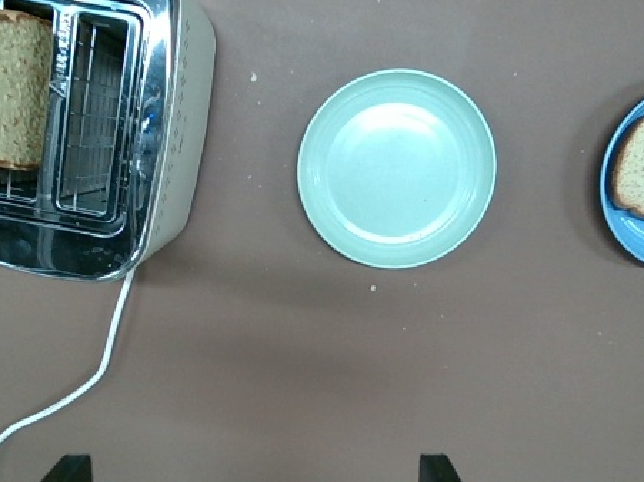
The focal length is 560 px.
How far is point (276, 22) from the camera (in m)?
0.554
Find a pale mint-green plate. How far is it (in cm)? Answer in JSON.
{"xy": [397, 166], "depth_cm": 57.4}
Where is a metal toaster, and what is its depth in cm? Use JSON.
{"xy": [106, 200], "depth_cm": 43.9}
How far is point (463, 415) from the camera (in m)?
0.637
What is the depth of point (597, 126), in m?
0.569
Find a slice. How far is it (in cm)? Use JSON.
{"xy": [0, 50], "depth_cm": 36.1}
